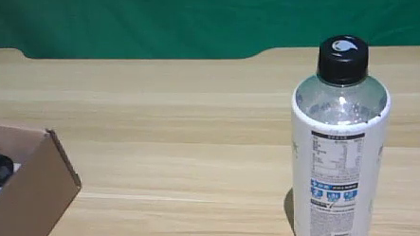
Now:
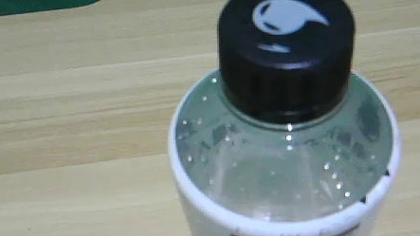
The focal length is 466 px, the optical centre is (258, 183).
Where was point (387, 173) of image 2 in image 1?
[379, 115]
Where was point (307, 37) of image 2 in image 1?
[349, 53]
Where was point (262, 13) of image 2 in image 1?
[335, 44]
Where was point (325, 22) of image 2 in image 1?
[356, 49]
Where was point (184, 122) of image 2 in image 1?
[300, 88]
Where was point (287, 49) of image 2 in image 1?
[341, 56]
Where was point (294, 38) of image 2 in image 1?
[344, 52]
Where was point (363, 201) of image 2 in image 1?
[366, 122]
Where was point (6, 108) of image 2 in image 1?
[189, 109]
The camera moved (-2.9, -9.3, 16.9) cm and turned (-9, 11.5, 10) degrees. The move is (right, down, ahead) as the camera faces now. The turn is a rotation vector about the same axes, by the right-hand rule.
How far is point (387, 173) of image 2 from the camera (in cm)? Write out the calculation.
In image 1: (379, 115)
Lens distortion: small
Without the rotation = (379, 115) rotated by (9, -11.5, -10) degrees = (266, 29)
Shift in y = 29 - 173 = -144 px
Pixels from centre = 29 - 183 = -154 px
Depth = (focal length · move down - pixels from centre · move ahead) / shift = (466 · (-9.3) - (-154) · 16.9) / (-144) = (-4333.8 - (-2602.6)) / (-144) = -1731.2 / (-144) = 12.0 cm
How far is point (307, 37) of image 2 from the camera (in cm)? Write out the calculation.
In image 1: (349, 53)
Lens distortion: small
Without the rotation = (349, 53) rotated by (9, -11.5, -10) degrees = (226, -34)
Shift in x = 226 - 307 = -81 px
Pixels from centre = 226 - 258 = -32 px
Depth = (focal length · move right - pixels from centre · move ahead) / shift = (466 · (-2.9) - (-32) · 16.9) / (-81) = (-1351.4 - (-540.8)) / (-81) = -810.6 / (-81) = 10.0 cm
